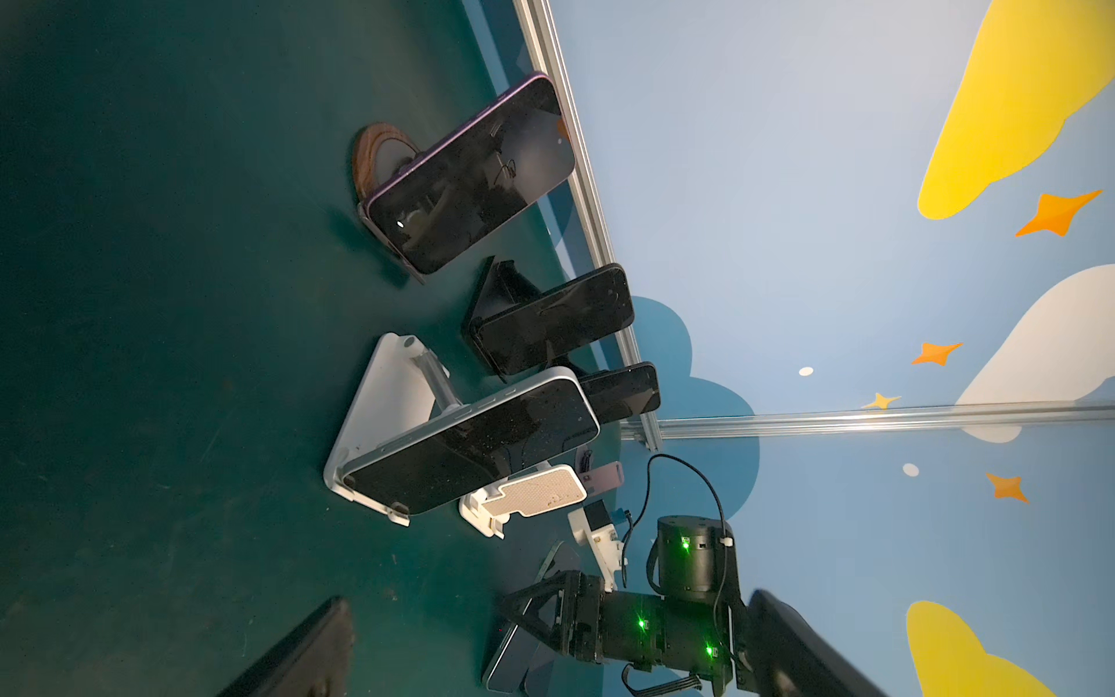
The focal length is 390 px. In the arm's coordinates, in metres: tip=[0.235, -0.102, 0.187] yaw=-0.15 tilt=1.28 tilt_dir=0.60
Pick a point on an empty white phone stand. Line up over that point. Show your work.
Empty white phone stand: pixel (524, 492)
Spot straight below the gripper: (157, 546)
Error right in the image ≈ 0.223 m
Error up in the image ≈ 0.012 m
Image right, in the arm's axes = (cos(yaw), sin(yaw)) = (cos(-0.15), sin(-0.15)) = (0.989, -0.149)
Image up, in the arm's axes = (-sin(yaw), cos(yaw)) = (0.149, 0.989)
Move = error right * image right + error up * image up = 0.223 * (0.989, -0.149) + 0.012 * (0.149, 0.989) = (0.222, -0.021) m
New position = tip + move = (0.235, -0.102) + (0.222, -0.021) = (0.457, -0.123) m
Length of the move = sqrt(0.222^2 + (-0.021)^2) = 0.223 m
Lined up to begin with (within 0.02 m)? 0.223 >= 0.02, so no
